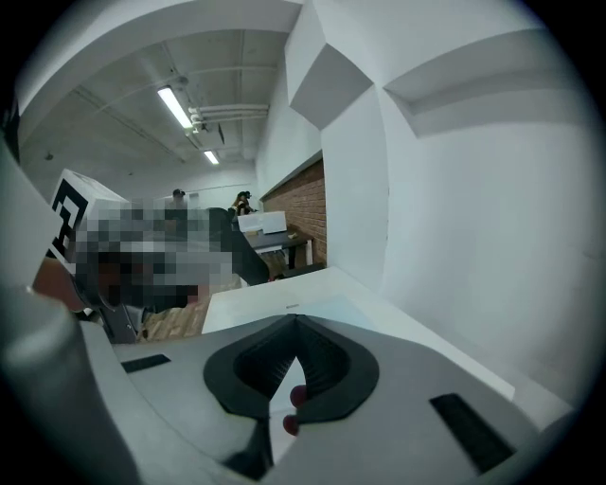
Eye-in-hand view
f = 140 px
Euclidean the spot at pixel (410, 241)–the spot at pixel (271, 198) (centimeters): 328.5
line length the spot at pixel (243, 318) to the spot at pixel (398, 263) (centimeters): 56.4
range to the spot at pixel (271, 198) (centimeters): 333.2
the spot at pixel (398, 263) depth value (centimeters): 45.9
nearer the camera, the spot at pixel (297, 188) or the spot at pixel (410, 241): spot at pixel (410, 241)
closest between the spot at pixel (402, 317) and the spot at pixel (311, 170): spot at pixel (402, 317)
